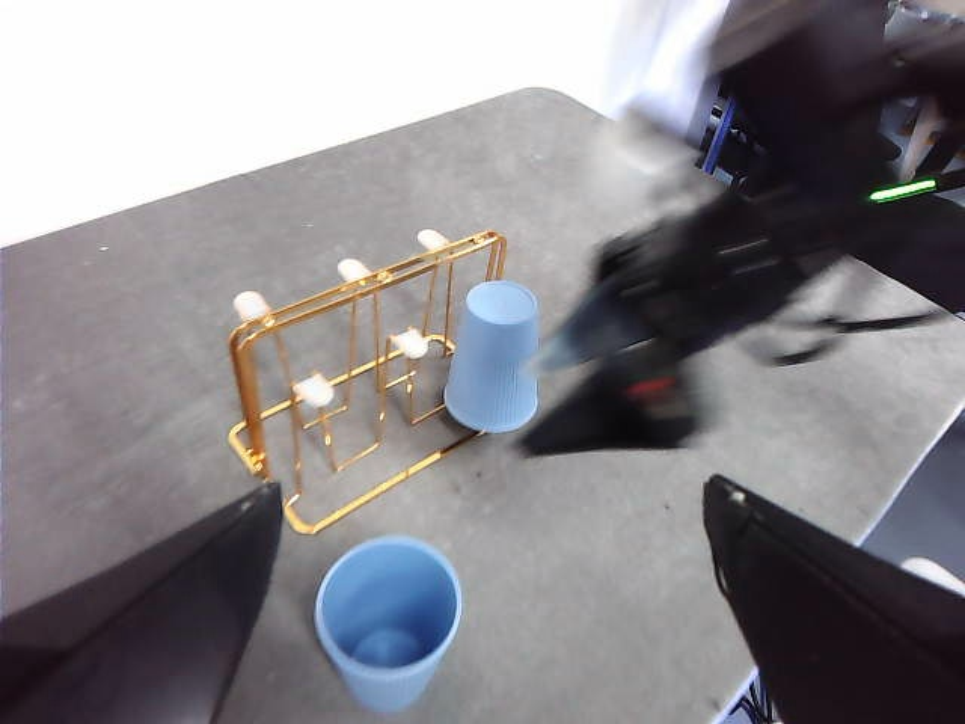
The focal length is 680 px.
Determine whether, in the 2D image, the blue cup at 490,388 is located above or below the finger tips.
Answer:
above
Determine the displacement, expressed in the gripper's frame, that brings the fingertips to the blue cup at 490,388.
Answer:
2 millimeters to the left / 140 millimeters down / 393 millimeters forward
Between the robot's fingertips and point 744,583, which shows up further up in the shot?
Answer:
the robot's fingertips
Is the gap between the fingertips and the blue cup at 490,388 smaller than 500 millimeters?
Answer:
yes
